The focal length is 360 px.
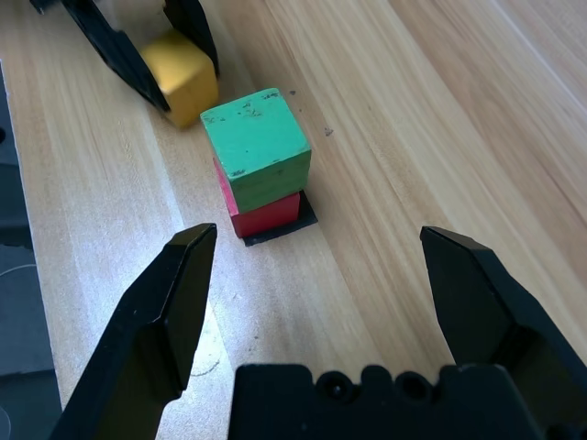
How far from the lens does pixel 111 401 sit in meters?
0.06

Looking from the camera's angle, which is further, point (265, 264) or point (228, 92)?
point (228, 92)

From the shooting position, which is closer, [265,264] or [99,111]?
[265,264]

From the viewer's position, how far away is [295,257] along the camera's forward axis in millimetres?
225

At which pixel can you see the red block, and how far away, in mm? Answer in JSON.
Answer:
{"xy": [264, 215], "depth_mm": 205}

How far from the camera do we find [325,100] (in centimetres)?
27.0

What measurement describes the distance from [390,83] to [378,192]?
9.4 cm

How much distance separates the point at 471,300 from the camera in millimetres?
96

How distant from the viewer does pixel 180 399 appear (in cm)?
19.2

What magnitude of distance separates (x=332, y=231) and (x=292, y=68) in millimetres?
136

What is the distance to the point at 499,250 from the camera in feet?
0.76

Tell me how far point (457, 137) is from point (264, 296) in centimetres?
17.7

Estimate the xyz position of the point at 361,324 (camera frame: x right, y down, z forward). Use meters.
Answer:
(0.042, 0.062, 0.210)

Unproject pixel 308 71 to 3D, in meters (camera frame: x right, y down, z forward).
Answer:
(0.015, -0.114, 0.280)

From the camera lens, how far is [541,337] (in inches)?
2.96

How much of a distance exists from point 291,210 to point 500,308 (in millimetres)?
140

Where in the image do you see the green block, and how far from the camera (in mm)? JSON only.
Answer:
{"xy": [257, 145], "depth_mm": 158}

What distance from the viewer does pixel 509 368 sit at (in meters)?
0.08

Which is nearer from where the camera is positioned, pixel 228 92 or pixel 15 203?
pixel 228 92
